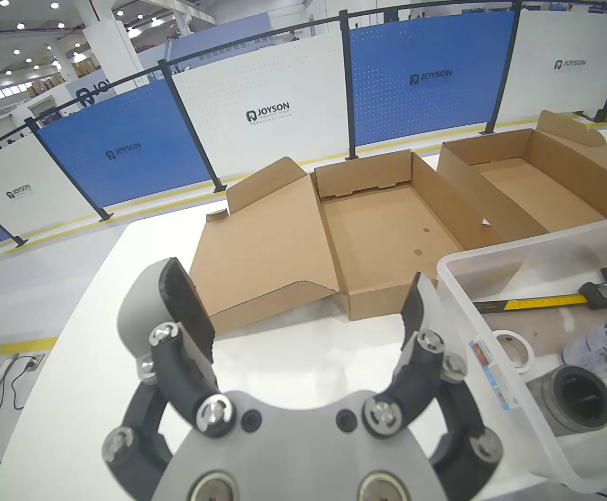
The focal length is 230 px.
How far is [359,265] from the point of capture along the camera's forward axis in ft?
1.213

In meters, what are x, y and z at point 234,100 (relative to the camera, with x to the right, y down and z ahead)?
(-0.571, -1.412, 1.960)

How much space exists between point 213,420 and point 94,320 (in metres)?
0.500

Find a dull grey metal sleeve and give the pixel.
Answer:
[566, 404]

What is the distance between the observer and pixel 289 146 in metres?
2.285

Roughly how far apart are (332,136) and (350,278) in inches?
90.55

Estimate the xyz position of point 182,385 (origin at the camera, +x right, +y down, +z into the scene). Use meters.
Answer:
(-0.037, 0.040, 0.070)

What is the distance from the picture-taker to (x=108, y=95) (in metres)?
1.881

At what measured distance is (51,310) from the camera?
5.252 ft

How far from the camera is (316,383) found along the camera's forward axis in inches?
10.46

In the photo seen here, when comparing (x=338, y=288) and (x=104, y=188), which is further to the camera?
(x=104, y=188)

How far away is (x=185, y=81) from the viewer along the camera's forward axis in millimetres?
1829

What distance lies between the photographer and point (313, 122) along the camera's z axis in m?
2.144

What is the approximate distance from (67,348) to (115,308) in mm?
98

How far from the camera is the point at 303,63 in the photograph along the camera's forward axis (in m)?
1.815

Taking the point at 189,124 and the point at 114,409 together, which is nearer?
the point at 114,409

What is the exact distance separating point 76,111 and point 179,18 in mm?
1444
